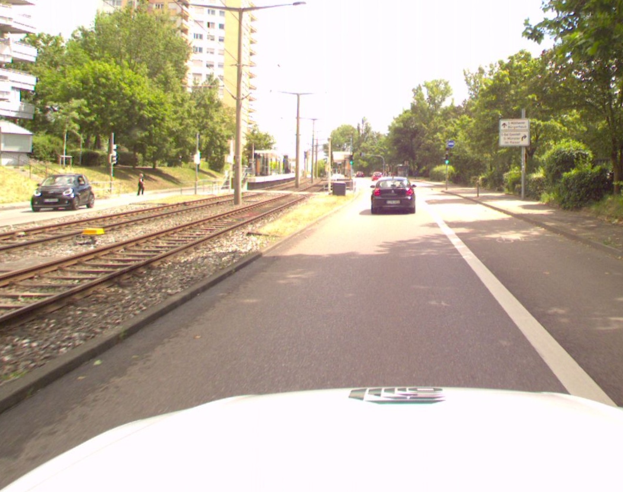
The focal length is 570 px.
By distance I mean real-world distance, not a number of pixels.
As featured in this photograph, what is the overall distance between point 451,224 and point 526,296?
9850 mm

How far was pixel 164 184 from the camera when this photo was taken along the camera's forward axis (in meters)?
55.8

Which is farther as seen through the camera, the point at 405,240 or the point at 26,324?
the point at 405,240

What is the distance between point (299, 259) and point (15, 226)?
419 inches

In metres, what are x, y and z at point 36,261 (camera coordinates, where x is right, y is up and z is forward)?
(-4.97, -0.22, 11.55)

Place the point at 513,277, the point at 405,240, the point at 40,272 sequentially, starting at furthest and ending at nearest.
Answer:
the point at 405,240
the point at 40,272
the point at 513,277

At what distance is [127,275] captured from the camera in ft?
31.2

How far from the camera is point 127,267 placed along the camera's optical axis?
10.9 m

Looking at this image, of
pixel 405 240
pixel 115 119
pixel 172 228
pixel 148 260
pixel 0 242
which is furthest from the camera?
pixel 115 119

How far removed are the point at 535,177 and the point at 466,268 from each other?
19834mm

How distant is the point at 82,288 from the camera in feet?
26.8

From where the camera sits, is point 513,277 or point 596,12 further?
point 513,277

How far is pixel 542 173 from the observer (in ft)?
77.3

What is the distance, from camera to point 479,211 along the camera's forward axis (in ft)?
71.5

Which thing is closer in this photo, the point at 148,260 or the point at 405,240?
the point at 148,260

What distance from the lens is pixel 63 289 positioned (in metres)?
8.89

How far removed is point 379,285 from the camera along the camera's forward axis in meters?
7.85

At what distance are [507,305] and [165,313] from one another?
379 centimetres

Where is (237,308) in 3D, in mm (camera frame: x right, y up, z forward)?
(-779, -669, 6773)

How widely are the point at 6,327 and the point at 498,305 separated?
5.24m

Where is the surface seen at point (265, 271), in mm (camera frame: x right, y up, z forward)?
(-643, -362, 9271)

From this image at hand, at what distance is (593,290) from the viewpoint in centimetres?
708

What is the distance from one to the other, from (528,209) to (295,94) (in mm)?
41335
